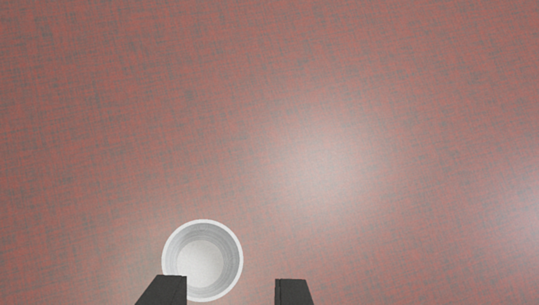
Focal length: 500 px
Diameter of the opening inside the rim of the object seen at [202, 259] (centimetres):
4.5
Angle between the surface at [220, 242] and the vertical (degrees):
14
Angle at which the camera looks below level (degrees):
71
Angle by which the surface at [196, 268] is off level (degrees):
0
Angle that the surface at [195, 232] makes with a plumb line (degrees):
13
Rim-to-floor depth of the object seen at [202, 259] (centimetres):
3.5
